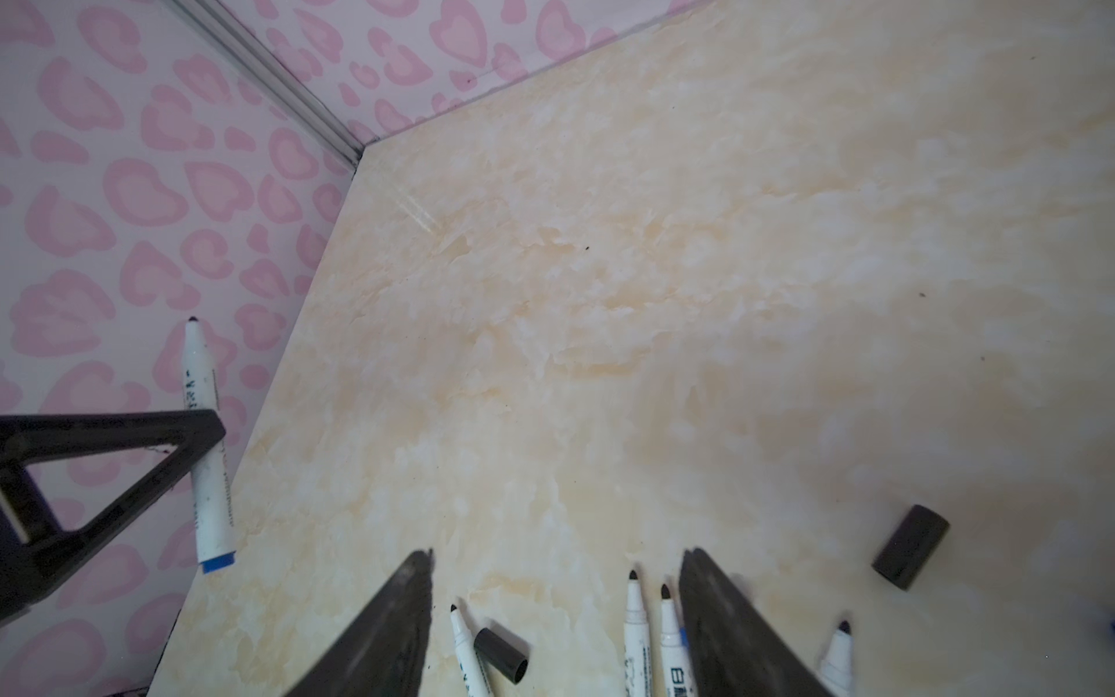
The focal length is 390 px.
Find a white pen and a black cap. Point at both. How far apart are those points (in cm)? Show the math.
White pen: pixel (215, 533), depth ≈ 18.8 cm
Black cap: pixel (903, 555), depth ≈ 17.2 cm
Gap in the image plane ≈ 31.8 cm
Depth gap = 18.8 - 17.2 = 1.6 cm
Distance = √(gap in the image plane² + depth gap²) = √(31.8² + 1.6²) = 31.8 cm
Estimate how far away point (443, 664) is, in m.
0.261
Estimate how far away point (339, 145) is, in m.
0.641
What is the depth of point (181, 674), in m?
0.377
